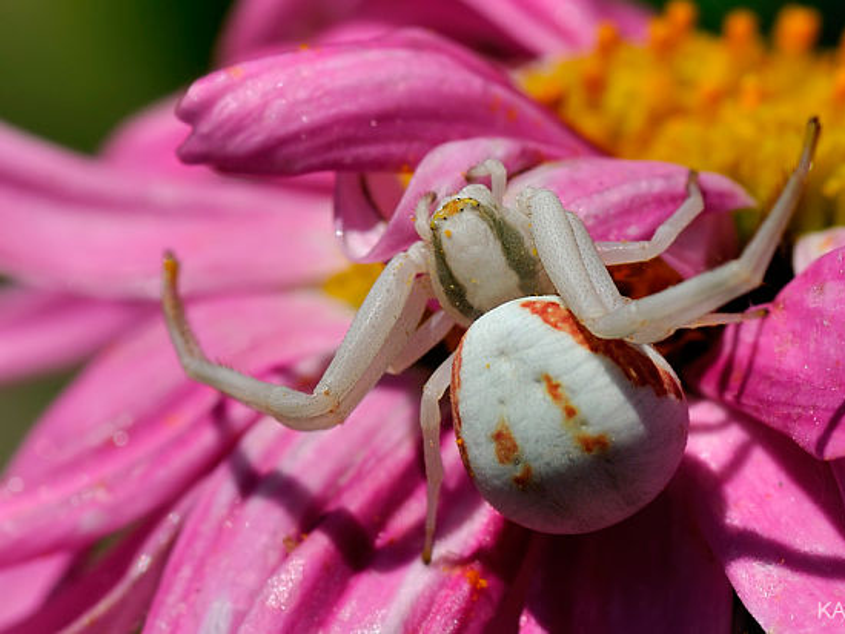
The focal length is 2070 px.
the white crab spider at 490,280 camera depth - 2 in
